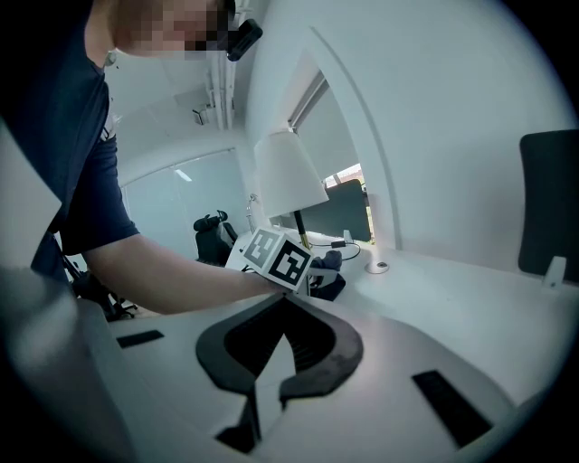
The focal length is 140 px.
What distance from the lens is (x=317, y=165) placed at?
1.039m

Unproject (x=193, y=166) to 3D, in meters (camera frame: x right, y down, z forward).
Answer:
(-1.733, -1.124, 2.040)

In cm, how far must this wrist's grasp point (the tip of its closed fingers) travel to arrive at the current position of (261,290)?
9.5

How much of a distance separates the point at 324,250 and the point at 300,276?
0.402 meters

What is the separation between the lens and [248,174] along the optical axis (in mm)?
2374

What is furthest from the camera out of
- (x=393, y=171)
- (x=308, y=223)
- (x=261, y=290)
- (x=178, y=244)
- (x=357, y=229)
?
(x=178, y=244)

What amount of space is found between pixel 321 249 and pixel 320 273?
0.376 metres

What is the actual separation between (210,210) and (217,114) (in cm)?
165.1

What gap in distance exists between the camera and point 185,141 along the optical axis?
6.354 ft

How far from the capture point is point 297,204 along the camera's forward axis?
0.254 m

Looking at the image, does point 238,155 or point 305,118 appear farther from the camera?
point 238,155

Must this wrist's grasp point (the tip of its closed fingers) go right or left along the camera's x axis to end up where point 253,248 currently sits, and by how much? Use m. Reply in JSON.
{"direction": "left", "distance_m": 0.048}

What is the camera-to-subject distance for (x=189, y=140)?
195.9 cm

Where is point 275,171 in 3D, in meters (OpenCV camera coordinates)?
(-0.028, -0.116, 0.261)

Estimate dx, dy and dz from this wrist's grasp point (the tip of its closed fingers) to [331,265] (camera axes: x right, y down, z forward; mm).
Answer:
(98, 26, 179)

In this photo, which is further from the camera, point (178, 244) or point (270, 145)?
point (178, 244)

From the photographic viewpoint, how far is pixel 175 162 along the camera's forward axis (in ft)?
6.272

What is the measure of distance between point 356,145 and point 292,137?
0.339 metres

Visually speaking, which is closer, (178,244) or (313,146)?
(313,146)

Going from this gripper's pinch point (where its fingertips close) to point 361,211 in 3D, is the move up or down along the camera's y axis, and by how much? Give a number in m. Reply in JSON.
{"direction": "up", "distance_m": 0.119}

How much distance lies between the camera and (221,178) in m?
2.226

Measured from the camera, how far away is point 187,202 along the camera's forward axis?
206.2cm

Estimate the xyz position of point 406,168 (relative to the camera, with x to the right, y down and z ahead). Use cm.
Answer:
(37.4, -19.4, 33.8)

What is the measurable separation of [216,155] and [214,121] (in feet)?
2.451

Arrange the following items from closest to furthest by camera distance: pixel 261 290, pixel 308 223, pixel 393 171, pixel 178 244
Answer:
pixel 261 290, pixel 393 171, pixel 308 223, pixel 178 244

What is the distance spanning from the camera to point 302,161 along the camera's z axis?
0.264 meters

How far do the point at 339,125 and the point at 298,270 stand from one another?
2.920 ft
